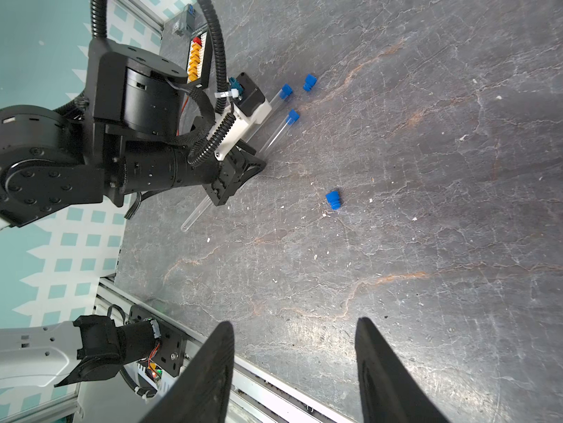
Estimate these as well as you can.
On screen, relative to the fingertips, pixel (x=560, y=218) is higher.
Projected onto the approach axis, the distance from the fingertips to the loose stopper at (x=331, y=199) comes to 0.222 metres.
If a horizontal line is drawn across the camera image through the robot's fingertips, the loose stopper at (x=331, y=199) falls above it.
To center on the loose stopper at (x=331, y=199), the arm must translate right.
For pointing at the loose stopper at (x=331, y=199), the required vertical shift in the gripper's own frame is down.
